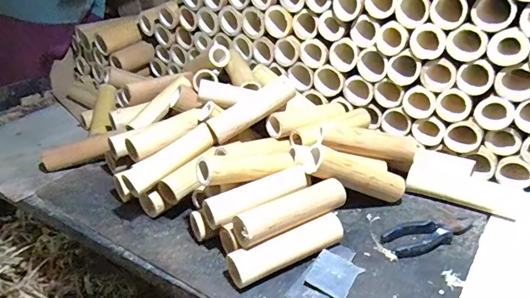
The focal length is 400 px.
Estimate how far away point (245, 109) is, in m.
0.75
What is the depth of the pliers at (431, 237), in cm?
61.9
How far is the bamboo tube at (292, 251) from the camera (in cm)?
58.7
